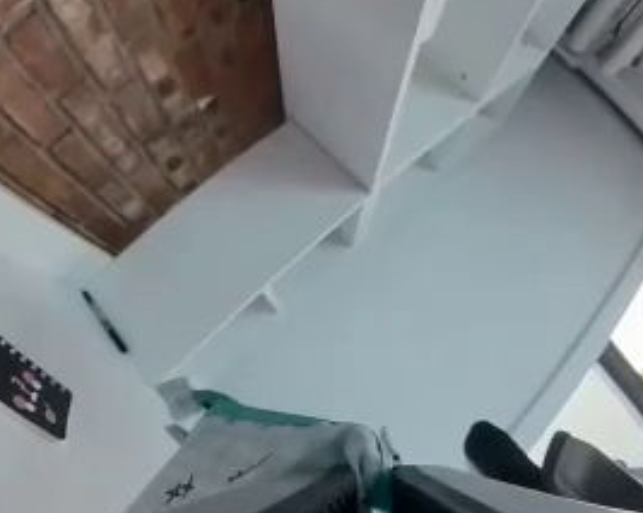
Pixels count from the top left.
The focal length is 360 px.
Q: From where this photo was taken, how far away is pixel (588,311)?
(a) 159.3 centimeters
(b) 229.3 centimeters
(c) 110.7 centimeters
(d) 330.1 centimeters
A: (c) 110.7 centimeters
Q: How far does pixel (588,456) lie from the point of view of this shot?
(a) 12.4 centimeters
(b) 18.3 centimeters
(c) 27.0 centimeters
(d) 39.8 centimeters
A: (a) 12.4 centimeters
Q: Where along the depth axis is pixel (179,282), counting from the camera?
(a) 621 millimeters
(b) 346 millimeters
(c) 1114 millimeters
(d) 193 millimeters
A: (a) 621 millimeters
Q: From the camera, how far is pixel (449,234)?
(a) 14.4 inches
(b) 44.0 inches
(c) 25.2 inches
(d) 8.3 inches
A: (b) 44.0 inches
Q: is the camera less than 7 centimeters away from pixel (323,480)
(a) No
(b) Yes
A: (a) No
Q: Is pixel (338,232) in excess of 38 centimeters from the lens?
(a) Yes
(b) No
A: (a) Yes
